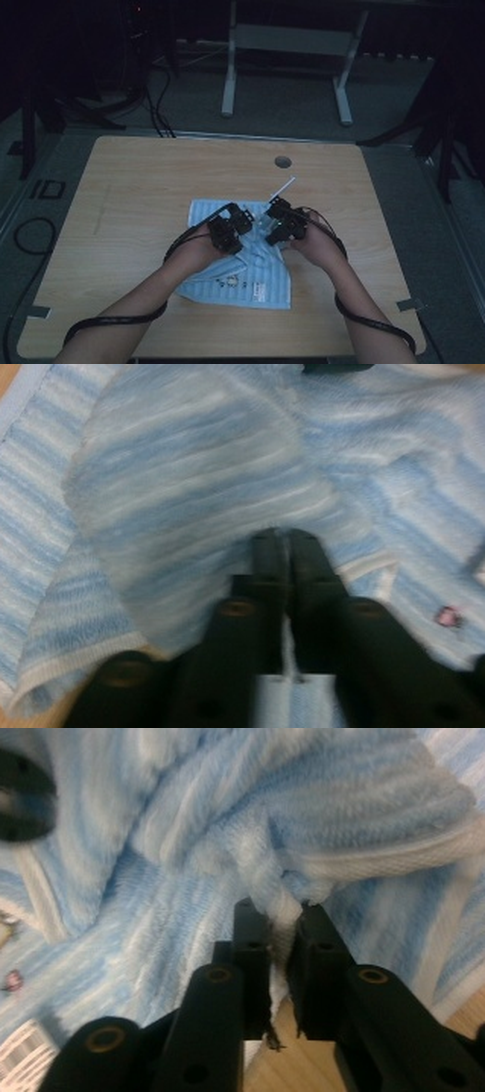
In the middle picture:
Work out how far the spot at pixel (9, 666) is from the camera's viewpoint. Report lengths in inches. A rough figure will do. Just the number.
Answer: 6
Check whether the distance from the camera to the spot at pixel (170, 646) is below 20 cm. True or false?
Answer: true
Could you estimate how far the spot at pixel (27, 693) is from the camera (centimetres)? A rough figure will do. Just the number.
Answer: 14
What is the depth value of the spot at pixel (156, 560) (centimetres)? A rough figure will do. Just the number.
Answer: 13
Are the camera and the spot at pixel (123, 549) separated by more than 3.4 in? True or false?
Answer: true
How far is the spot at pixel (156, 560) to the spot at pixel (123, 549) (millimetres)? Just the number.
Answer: 14
